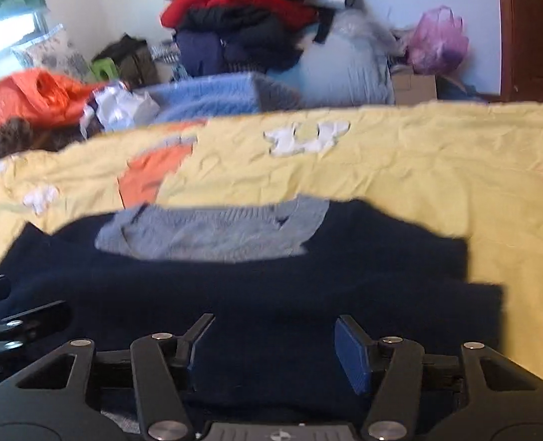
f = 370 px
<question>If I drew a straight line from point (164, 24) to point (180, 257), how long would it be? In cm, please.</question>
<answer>I'd say 174.4 cm.</answer>
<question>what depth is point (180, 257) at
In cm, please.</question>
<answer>28.2 cm, roughly.</answer>
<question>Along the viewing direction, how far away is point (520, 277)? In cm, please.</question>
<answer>Roughly 19.7 cm.</answer>
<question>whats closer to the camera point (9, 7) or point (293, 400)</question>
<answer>Point (293, 400).</answer>
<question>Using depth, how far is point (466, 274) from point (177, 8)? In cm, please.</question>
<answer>About 172.7 cm apart.</answer>
